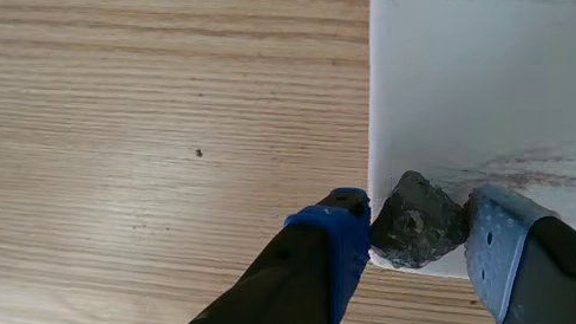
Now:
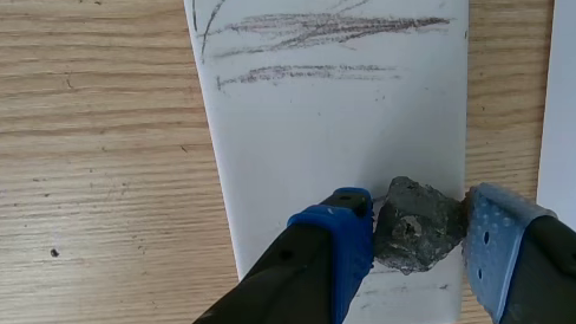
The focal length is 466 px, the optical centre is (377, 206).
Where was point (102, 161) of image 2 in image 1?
[255, 67]
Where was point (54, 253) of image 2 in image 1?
[199, 153]
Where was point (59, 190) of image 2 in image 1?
[213, 92]
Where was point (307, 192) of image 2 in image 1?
[456, 119]
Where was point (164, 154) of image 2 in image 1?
[315, 66]
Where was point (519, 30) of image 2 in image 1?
out of view
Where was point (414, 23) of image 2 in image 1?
out of view
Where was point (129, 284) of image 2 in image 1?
[259, 194]
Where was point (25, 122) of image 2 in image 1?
[194, 20]
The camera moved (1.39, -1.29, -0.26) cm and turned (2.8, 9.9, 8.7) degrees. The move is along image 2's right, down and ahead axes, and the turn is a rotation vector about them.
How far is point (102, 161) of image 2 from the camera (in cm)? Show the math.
Same point in image 1: (255, 67)
Lens distortion: small
Corrected for the turn = (255, 67) rotated by (-2.8, -9.9, -8.7) degrees = (147, 110)
Disparity in y = 110 − 161 = -51 px
Pixels from centre = 110 − 206 = -96 px
Depth = (focal length × move down − pixels from centre × move ahead) / disparity = (466 × (-1.29) − (-96) × (-0.26)) / (-51) = (-601.14 − 24.96) / (-51) = -626.1 / (-51) = 12.3 cm
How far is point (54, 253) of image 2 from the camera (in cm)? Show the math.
Same point in image 1: (199, 153)
Lens distortion: small
Corrected for the turn = (199, 153) rotated by (-2.8, -9.9, -8.7) degrees = (95, 209)
Disparity in y = 209 − 253 = -44 px
Pixels from centre = 209 − 206 = 3 px
Depth = (focal length × move down − pixels from centre × move ahead) / disparity = (466 × (-1.29) − 3 × (-0.26)) / (-44) = (-601.14 − (-0.78)) / (-44) = -600.36 / (-44) = 13.6 cm
